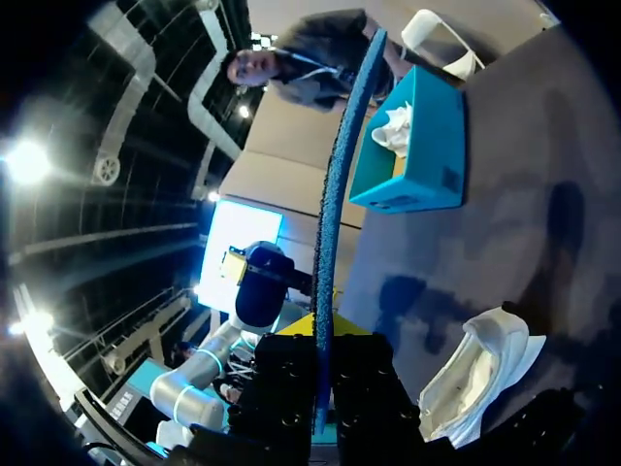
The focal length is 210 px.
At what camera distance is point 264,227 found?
5.830 ft

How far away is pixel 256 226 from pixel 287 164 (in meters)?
0.81

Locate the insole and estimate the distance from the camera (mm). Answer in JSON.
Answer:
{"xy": [342, 165], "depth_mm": 69}

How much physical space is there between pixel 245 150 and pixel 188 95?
3.20 metres

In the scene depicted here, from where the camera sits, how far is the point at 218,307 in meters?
1.68

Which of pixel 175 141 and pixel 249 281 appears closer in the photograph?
pixel 249 281

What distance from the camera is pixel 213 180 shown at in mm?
5179

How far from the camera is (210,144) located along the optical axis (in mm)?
4526

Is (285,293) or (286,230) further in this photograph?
(286,230)

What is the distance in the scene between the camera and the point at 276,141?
2081mm

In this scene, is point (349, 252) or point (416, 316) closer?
point (416, 316)

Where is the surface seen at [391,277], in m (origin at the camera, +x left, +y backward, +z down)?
(-0.186, -0.542, 0.106)

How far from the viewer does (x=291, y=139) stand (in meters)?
2.09

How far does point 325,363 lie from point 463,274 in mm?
322

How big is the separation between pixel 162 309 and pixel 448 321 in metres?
5.95

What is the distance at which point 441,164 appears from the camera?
1.019 feet

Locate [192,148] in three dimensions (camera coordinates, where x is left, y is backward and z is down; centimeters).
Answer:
(329.1, -395.3, -226.6)

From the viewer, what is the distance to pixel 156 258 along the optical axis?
369.3cm
